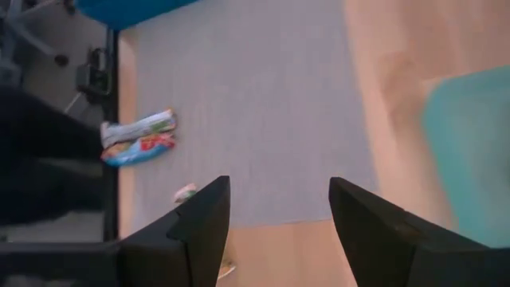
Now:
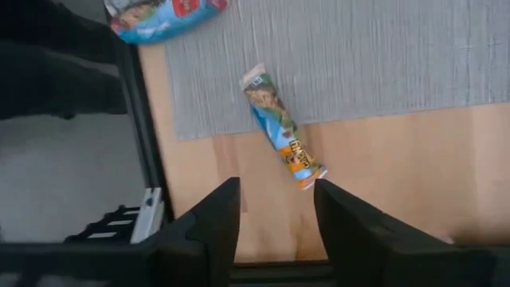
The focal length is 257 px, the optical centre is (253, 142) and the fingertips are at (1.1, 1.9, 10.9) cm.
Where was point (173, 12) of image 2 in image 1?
[140, 148]
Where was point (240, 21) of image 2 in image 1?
[181, 157]
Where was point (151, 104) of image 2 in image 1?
[118, 203]
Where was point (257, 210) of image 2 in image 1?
out of view
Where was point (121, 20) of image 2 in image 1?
[109, 151]
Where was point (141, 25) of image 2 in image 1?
[120, 154]
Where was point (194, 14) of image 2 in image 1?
[152, 150]
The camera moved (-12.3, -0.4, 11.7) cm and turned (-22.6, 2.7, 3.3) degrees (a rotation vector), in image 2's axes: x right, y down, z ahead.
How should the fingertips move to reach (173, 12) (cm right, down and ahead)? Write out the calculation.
Same point in image 1: (140, 148)
Lens distortion: small
Corrected for the turn = (140, 148) rotated by (22.6, -2.7, -3.3) degrees = (114, 49)
Disparity in x = 114 - 173 = -59 px
Pixels from centre = 114 - 253 = -139 px
Depth = (focal length × move right - pixels from centre × move ahead) / disparity = (257 × (-12.3) - (-139) × 11.7) / (-59) = (-3161.1 - (-1626.3)) / (-59) = -1534.8 / (-59) = 26.0 cm
Right of the camera ≈ -8.2 cm
Down from the camera ≈ -13.4 cm
Offset = (right, down, depth) - fingertips = (-8.2, -13.4, 26.0) - (1.1, 1.9, 10.9) = (-9.3, -15.3, 15.1) cm
Between the fingers? no
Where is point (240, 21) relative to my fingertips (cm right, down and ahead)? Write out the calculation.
Same point in image 1: (181, 157)
Lens distortion: small
Corrected for the turn = (181, 157) rotated by (22.6, -2.7, -3.3) degrees = (161, 57)
Disparity in x = 161 - 240 = -79 px
Pixels from centre = 161 - 253 = -92 px
Depth = (focal length × move right - pixels from centre × move ahead) / disparity = (257 × (-12.3) - (-92) × 11.7) / (-79) = (-3161.1 - (-1076.4)) / (-79) = -2084.7 / (-79) = 26.4 cm
Right of the camera = (x - centre x) × depth / focal length = (240 - 253) × 26.4 / 257 = -1.3 cm
Down from the camera = (y - centre y) × depth / focal length = (21 - 142) × 26.4 / 257 = -12.4 cm
Offset = (right, down, depth) - fingertips = (-1.3, -12.4, 26.4) - (1.1, 1.9, 10.9) = (-2.4, -14.3, 15.5) cm
Between the fingers? no
